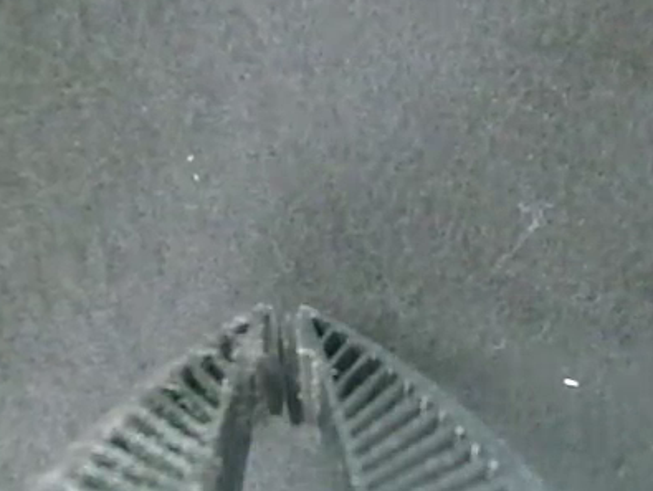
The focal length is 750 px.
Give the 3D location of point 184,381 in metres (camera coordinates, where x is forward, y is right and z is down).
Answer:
(0.107, -0.020, 0.019)

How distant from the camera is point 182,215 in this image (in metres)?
0.12

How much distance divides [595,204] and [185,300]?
0.239 ft

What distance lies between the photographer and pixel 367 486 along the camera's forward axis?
9.1cm

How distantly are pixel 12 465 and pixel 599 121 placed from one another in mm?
116

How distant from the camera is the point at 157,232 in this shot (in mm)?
125

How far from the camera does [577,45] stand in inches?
5.00

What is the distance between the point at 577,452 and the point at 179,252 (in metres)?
0.08

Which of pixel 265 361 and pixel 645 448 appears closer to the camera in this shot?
pixel 265 361

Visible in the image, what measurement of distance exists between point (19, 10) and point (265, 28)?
0.04 m

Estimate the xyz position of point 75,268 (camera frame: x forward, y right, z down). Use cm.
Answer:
(12.5, -4.1, 0.4)

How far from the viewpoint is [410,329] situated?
0.13 metres

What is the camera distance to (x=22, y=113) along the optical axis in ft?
0.40

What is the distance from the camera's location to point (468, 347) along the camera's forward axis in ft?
0.43

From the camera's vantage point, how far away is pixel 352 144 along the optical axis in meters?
0.13

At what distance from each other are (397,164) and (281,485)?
0.06m

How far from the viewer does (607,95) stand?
0.13 metres

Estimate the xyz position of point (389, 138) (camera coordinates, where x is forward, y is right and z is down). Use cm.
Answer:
(12.6, 1.1, -1.8)
